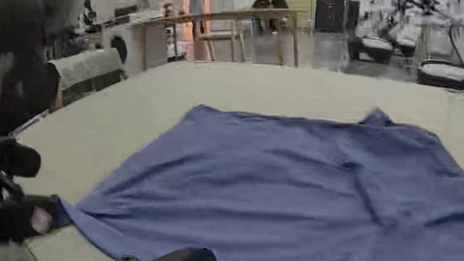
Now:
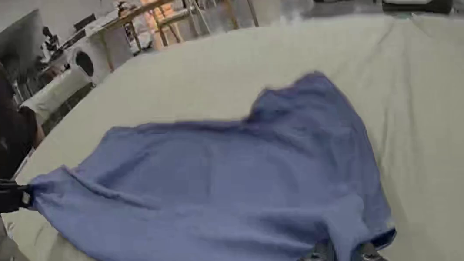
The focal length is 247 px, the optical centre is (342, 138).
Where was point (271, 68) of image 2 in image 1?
[349, 115]
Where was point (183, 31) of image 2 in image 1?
[221, 53]
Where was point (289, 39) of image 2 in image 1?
[357, 91]
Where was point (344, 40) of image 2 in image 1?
[413, 104]
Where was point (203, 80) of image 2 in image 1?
[272, 107]
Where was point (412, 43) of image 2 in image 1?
out of view
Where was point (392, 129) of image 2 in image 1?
out of view
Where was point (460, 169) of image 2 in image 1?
out of view
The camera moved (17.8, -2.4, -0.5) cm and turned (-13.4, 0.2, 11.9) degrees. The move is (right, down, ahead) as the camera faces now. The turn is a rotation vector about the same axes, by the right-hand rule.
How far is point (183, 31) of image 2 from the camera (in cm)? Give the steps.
Same point in image 1: (221, 53)
Lens distortion: too large to triangulate
Estimated depth ~ 319.6 cm
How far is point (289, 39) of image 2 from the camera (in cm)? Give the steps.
Same point in image 1: (357, 91)
Lens distortion: too large to triangulate
Estimated depth ~ 80.2 cm
